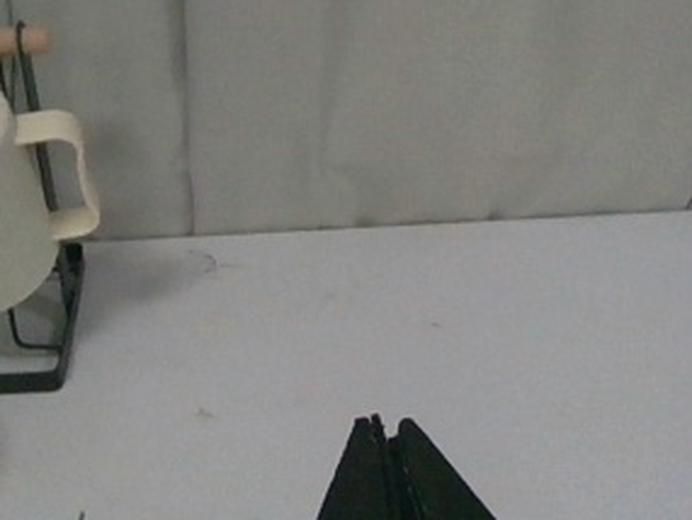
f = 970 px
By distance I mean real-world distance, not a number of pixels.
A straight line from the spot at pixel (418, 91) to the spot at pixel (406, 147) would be 0.041 m long.
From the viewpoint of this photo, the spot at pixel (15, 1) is 0.512 m away.
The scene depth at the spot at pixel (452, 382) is 0.523 m.
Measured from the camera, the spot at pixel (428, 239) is 0.641 m away.
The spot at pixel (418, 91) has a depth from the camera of 0.584 m.
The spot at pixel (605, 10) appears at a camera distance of 0.563 m.
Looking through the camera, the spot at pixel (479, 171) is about 0.630 m away.
